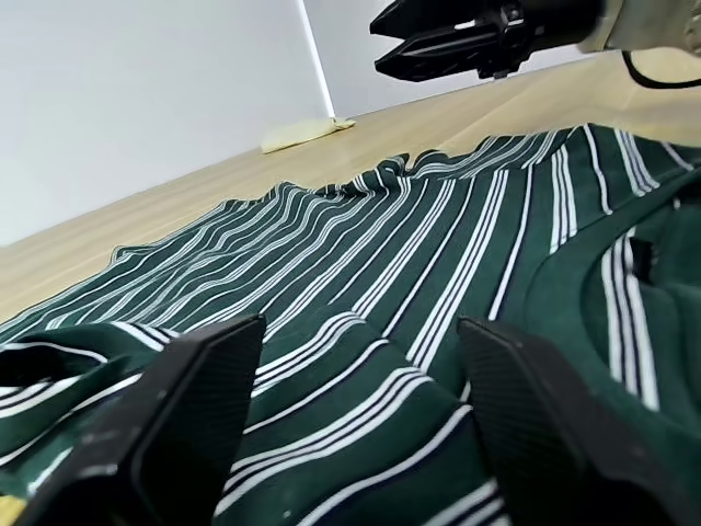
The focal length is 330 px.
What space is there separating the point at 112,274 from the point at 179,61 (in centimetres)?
59.9

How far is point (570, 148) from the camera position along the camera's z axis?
0.815 ft

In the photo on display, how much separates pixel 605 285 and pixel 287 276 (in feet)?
0.573

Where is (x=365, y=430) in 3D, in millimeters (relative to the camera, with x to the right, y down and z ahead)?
(2, 49, 110)

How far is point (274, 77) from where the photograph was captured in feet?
2.725

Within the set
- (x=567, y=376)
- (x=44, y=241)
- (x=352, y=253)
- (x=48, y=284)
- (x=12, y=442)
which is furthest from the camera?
(x=44, y=241)

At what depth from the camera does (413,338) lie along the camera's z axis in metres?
0.148

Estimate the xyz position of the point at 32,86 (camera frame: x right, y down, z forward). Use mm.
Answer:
(-554, -333, 550)

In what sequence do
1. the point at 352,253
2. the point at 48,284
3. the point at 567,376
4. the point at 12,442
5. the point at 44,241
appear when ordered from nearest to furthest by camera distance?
the point at 567,376, the point at 12,442, the point at 352,253, the point at 48,284, the point at 44,241

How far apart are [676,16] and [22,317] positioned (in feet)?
1.766

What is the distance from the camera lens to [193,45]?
2.300 ft

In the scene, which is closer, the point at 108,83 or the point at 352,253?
the point at 352,253

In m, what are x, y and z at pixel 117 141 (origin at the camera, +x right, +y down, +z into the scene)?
(-0.472, -0.275, 0.650)

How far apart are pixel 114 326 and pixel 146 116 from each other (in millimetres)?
691

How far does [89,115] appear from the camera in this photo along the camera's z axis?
0.613 meters

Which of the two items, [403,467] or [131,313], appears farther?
[131,313]

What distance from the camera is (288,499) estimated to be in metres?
0.097

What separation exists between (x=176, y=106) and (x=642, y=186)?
82.1 cm

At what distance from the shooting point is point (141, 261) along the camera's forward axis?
332mm

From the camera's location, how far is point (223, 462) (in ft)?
0.245

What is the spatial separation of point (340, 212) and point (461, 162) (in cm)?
12.7

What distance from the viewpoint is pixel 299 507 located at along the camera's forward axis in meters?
0.094
